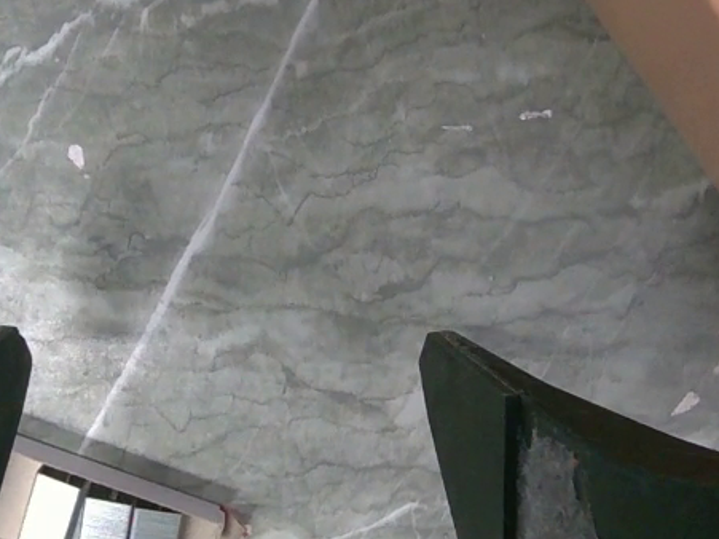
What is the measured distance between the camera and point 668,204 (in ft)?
0.56

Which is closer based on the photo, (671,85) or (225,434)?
(671,85)

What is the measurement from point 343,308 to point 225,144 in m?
0.05

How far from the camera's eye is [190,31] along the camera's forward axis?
0.15 m

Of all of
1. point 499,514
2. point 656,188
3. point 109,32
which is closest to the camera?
point 499,514

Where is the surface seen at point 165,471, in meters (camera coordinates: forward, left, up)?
(0.179, 0.052, -0.054)

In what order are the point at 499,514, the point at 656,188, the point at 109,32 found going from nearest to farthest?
the point at 499,514 < the point at 109,32 < the point at 656,188

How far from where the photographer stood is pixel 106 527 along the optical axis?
172 millimetres

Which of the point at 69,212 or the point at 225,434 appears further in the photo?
the point at 225,434

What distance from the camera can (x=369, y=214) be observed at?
6.43 inches

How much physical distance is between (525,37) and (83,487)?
0.15m

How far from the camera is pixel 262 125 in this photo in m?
0.15

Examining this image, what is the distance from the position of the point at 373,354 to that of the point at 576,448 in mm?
93

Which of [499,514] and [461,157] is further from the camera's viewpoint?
[461,157]

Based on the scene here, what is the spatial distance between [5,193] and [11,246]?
13 millimetres

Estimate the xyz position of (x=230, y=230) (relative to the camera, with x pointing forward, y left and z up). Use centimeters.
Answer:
(16.1, 3.1, 0.9)

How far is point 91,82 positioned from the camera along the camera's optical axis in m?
0.15

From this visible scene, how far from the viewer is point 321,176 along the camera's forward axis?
6.28 inches

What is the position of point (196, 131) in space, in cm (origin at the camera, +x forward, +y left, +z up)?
(15.3, 3.7, 3.1)

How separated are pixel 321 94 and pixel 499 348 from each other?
0.08 m

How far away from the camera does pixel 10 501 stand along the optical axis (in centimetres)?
17.1

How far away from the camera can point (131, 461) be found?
177 mm

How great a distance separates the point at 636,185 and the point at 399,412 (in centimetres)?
7.7
